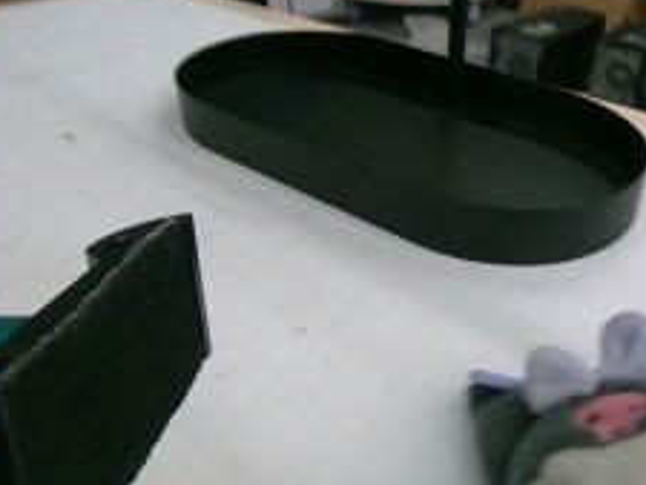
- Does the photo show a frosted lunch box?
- no
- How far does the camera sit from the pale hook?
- I don't see any pale hook in this image.
